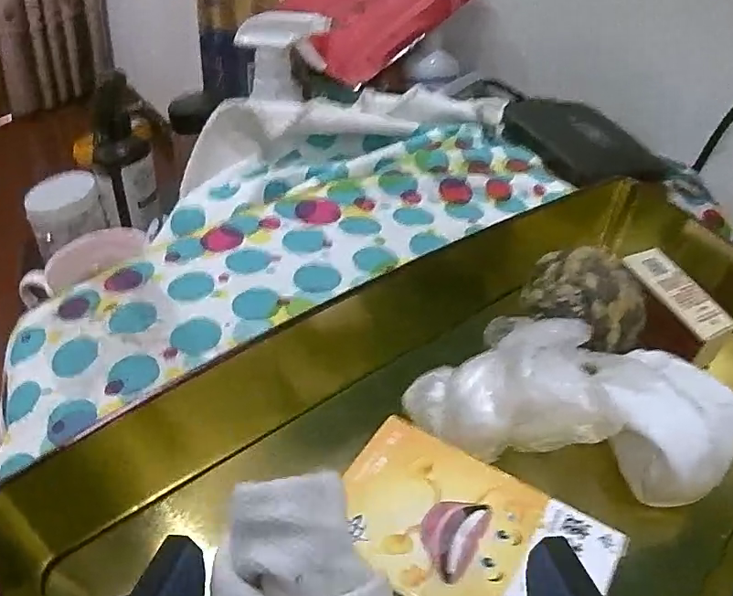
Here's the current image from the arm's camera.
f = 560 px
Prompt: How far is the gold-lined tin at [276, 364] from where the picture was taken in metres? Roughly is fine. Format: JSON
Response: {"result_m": 0.20}

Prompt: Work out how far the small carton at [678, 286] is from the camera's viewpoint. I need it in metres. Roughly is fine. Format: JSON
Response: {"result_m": 0.24}

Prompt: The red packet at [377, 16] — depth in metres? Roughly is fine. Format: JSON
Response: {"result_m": 0.45}

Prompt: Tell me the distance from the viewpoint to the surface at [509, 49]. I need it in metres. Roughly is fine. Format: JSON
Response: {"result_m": 0.45}

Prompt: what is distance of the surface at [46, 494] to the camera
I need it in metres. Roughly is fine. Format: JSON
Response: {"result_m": 0.15}

